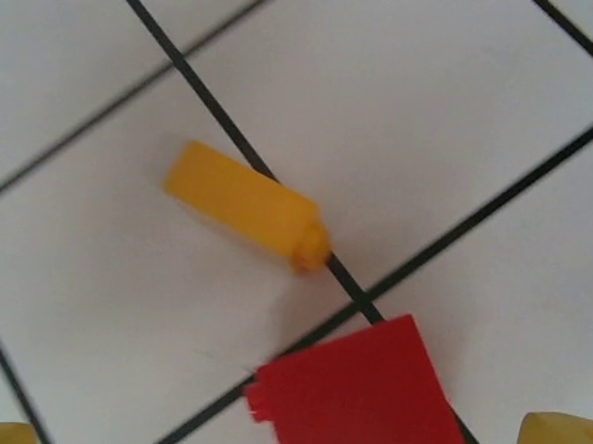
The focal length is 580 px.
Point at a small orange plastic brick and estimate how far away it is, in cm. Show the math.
Position in the image: (257, 207)
Endpoints: (237, 233), (270, 179)
Size in pixels = √((270 − 237)² + (233 − 179)²) = 63 px
Physical size ≈ 1.6 cm
Depth = focal length × physical size / size in pixels = 580 × 1.6 / 63 = 14.7 cm
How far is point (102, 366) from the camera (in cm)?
17.2
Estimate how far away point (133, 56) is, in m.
0.195
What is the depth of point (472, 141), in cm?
16.9
